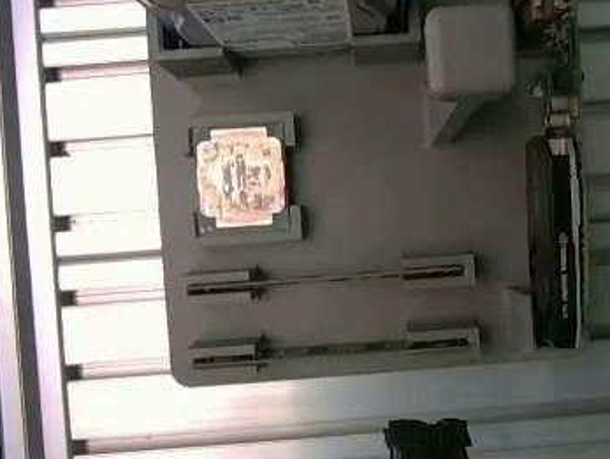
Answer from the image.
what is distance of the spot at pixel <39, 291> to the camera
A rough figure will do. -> 389 millimetres
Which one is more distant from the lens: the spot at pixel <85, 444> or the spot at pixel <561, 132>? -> the spot at pixel <85, 444>
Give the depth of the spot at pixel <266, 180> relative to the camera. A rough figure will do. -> 350 millimetres
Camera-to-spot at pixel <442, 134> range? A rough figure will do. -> 323 millimetres
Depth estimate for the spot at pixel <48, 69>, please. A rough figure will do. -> 388 millimetres
